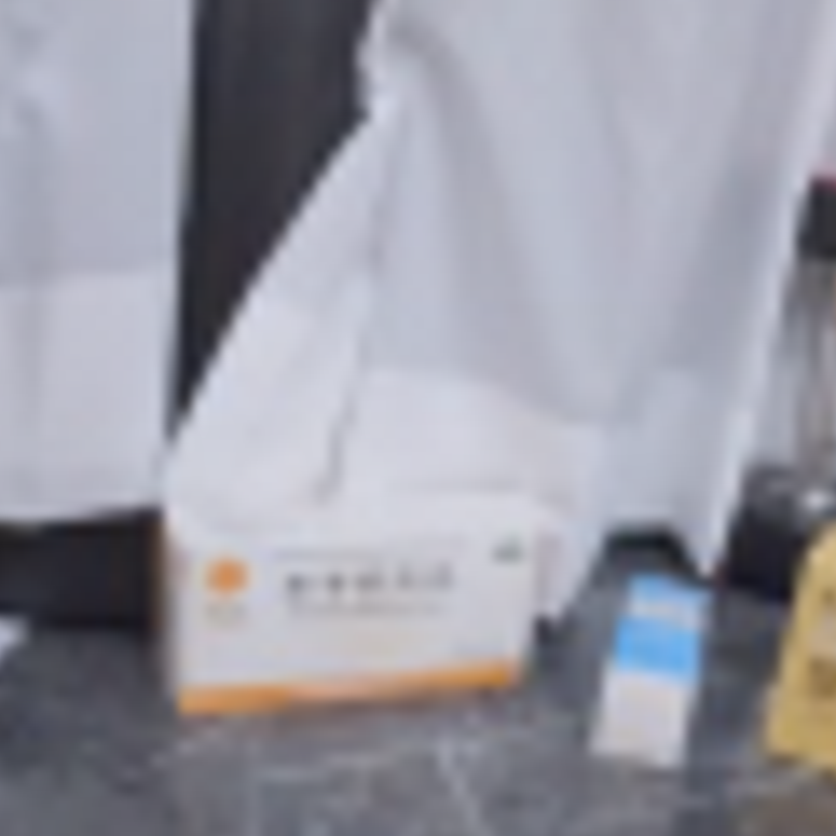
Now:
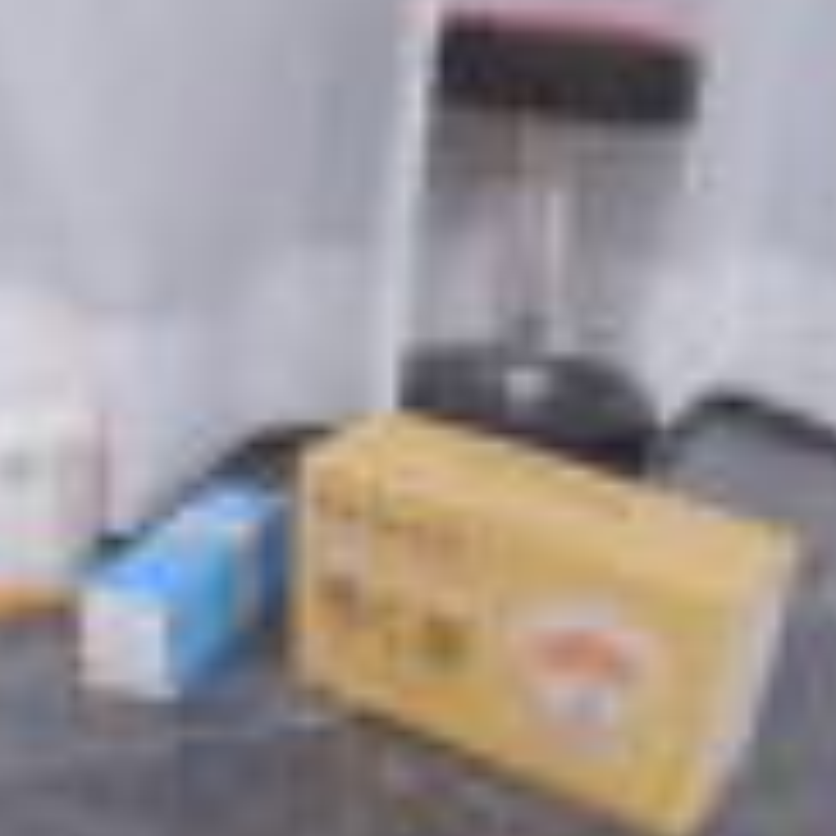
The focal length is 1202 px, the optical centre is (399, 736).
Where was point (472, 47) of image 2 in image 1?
[830, 205]
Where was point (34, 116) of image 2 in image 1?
[531, 227]
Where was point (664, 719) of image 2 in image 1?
out of view
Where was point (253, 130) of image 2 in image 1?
[681, 262]
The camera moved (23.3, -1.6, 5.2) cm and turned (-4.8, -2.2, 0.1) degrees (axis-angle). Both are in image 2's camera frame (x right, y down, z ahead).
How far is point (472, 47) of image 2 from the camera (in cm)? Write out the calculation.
In image 1: (830, 205)
Lens distortion: too large to triangulate
Depth ≈ 52.0 cm
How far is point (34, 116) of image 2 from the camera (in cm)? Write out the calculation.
In image 1: (531, 227)
Lens distortion: too large to triangulate
Depth ≈ 43.9 cm
